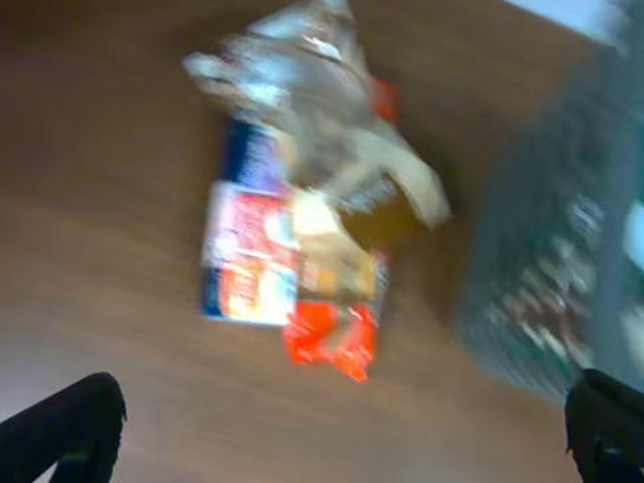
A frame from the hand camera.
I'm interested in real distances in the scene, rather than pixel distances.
line length the point at (189, 195) to the point at (389, 47): 276 millimeters
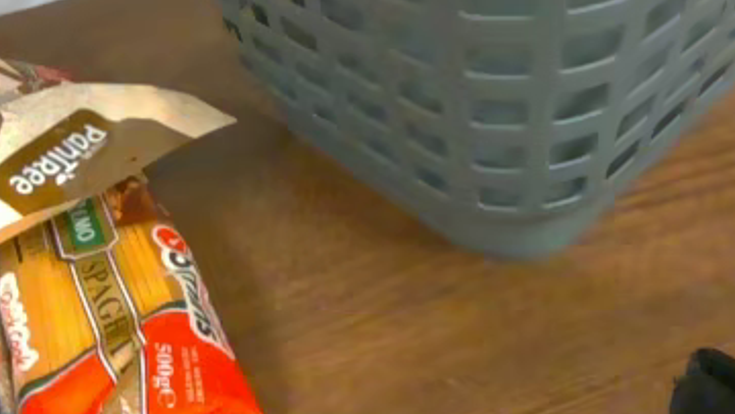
line length the point at (31, 317) to the point at (719, 166): 320 millimeters
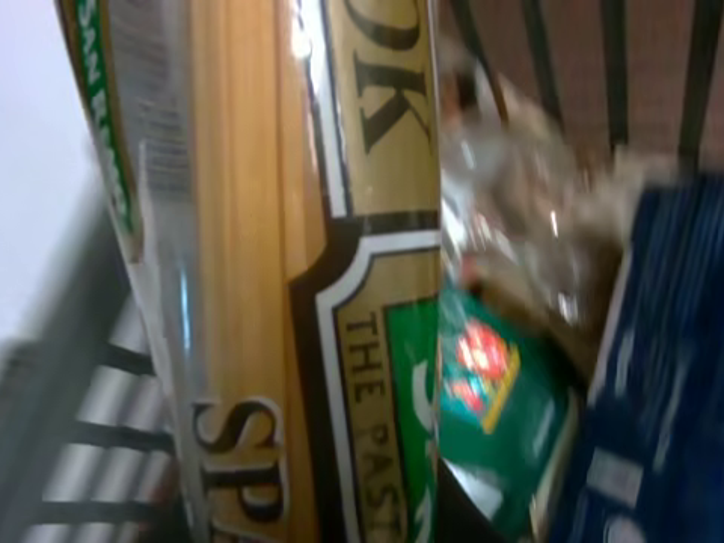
line length the point at (721, 376) to the point at (569, 177): 145 millimeters
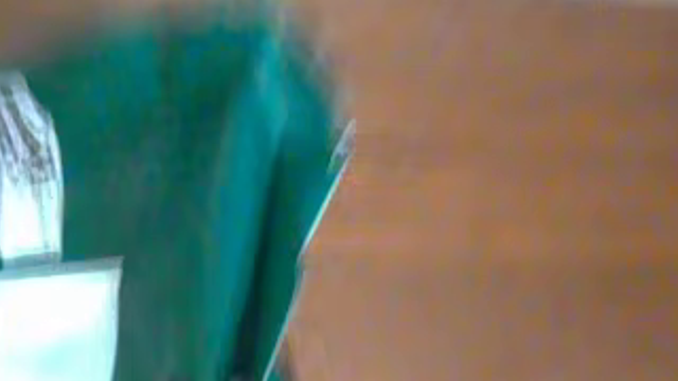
line length the point at (488, 242) to the point at (511, 305): 29 millimeters
